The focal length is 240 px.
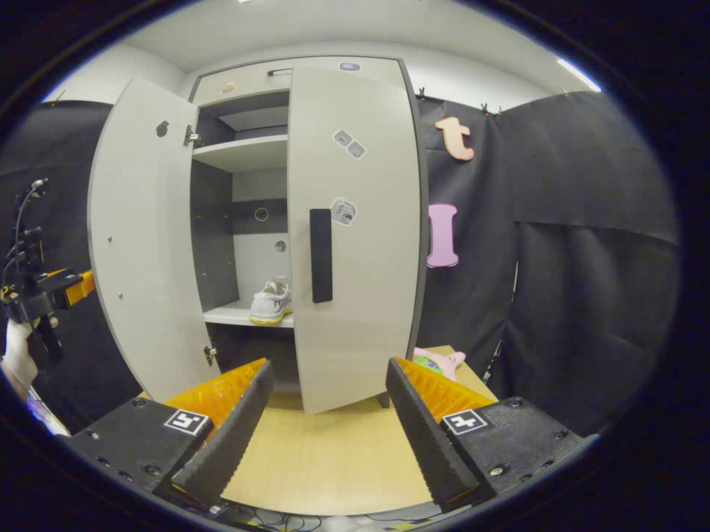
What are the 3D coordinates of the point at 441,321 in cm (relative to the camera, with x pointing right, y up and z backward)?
(43.4, -30.5, -108.9)

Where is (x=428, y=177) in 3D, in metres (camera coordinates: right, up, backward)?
(0.338, 0.443, -0.962)

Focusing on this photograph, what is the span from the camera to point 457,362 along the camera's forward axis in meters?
0.755

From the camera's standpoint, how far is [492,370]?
116.0 cm

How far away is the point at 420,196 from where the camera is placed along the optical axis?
43.7 centimetres

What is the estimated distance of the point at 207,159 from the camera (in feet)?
1.417

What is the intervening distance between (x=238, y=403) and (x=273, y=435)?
1.793 feet

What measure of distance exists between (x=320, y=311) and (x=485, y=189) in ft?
3.424

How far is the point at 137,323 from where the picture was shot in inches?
9.46

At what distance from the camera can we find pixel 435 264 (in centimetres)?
102.8

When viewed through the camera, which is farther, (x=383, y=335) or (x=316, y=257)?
(x=383, y=335)

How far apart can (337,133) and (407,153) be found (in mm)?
142

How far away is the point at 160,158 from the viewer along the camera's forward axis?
0.897ft

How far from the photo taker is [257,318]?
0.446 meters

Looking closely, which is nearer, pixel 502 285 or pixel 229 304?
pixel 229 304

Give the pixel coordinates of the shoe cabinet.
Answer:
(234, 80)

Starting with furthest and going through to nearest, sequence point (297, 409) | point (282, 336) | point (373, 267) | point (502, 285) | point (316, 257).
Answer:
point (502, 285), point (282, 336), point (297, 409), point (373, 267), point (316, 257)

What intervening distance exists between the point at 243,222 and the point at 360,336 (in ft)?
1.793
